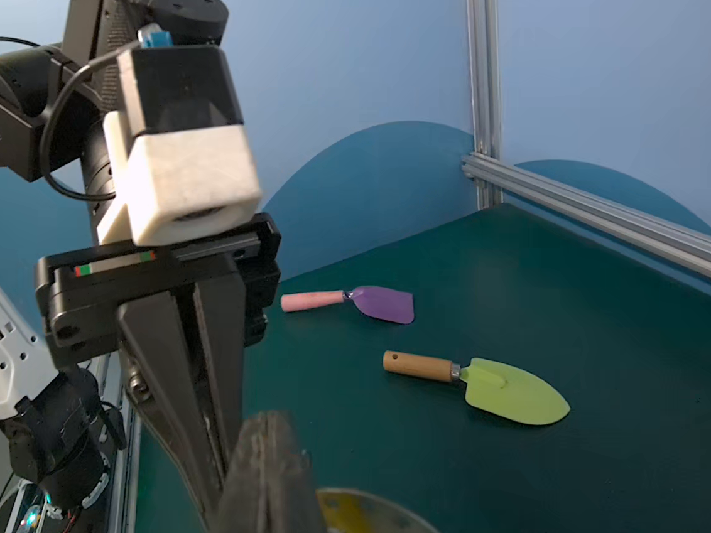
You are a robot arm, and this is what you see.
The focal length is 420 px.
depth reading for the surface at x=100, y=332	14 centimeters
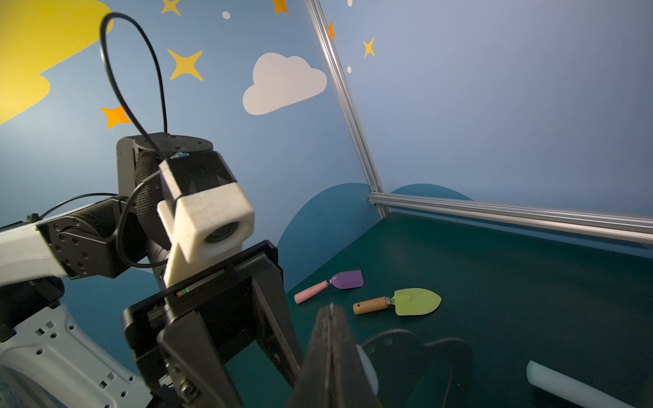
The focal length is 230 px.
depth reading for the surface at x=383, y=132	80 centimeters
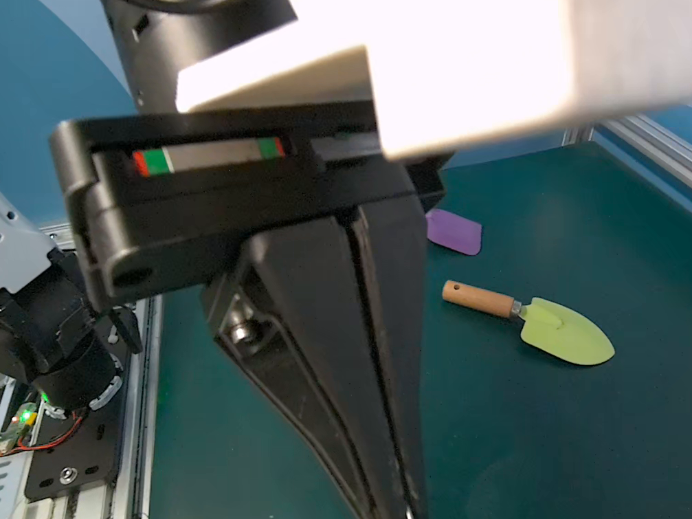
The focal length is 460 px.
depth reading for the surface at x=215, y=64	9 centimeters
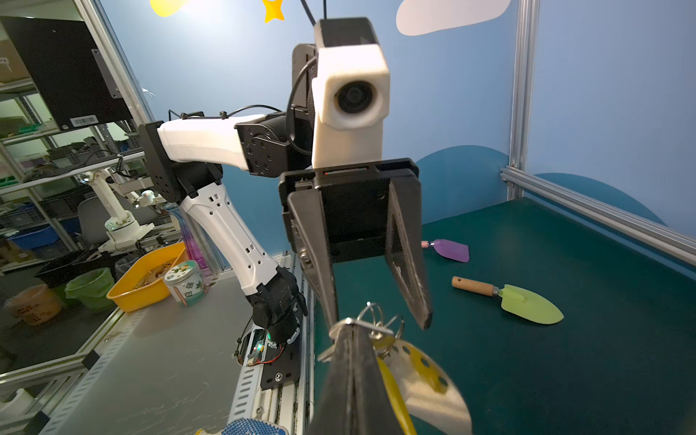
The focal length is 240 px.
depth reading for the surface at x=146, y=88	61 centimeters
